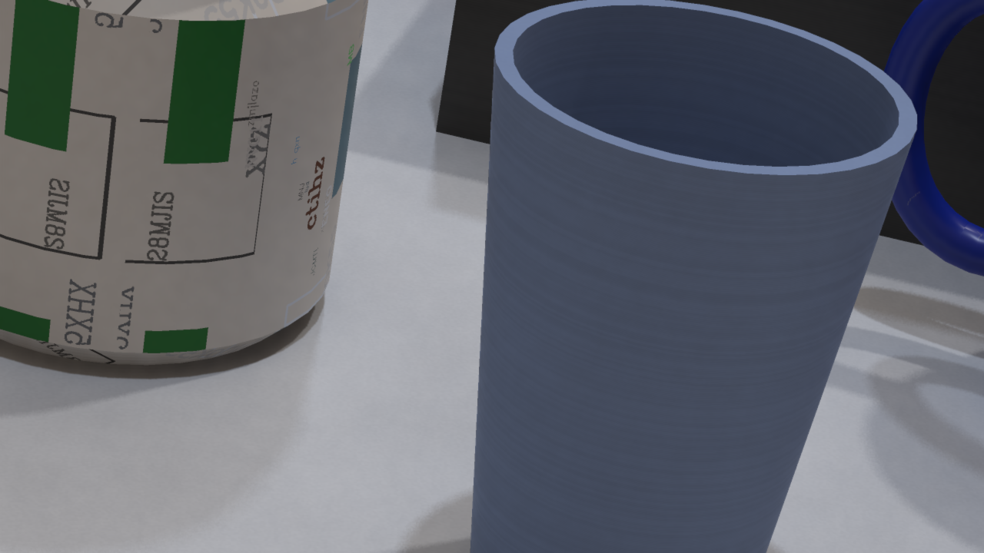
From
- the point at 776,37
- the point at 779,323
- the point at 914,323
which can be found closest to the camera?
the point at 779,323

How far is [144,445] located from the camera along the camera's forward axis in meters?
0.550

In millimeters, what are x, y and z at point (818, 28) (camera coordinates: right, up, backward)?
(73, 56, -666)

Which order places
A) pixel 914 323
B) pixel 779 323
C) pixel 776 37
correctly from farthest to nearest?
pixel 914 323
pixel 776 37
pixel 779 323

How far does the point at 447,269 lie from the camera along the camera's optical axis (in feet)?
2.082

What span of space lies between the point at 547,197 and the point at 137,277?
0.122 m

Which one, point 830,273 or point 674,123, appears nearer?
point 830,273

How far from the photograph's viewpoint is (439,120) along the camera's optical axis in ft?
2.287

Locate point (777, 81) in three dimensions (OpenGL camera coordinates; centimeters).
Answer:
(4.9, 3.4, -51.1)

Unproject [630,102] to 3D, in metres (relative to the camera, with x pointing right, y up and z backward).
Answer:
(0.024, 0.030, -0.516)

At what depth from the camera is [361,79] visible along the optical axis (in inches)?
28.33

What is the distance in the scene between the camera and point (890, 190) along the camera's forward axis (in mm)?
475

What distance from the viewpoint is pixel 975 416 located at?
610 millimetres

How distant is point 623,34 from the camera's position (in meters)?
0.510

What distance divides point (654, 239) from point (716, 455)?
0.043 meters

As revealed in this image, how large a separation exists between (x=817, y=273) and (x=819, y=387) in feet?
0.098

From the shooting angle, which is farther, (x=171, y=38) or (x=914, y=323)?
(x=914, y=323)

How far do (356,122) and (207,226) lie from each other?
140mm

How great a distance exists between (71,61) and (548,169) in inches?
4.62

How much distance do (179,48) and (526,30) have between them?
8.0 cm

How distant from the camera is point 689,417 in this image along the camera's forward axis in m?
0.477

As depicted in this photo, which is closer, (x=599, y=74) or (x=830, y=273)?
(x=830, y=273)

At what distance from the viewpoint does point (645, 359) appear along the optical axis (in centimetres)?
47.1
